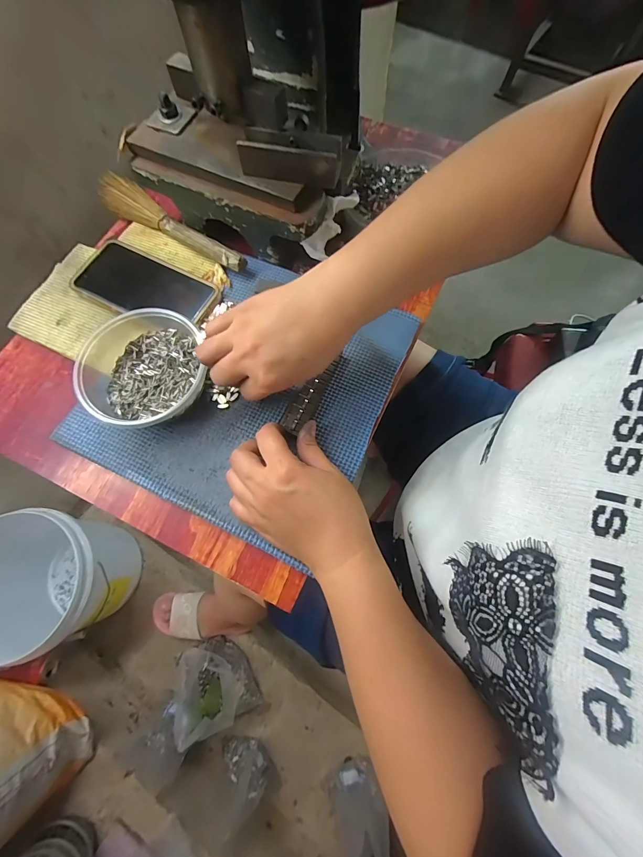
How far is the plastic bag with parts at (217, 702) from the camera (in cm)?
74.1
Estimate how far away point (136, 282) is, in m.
0.370
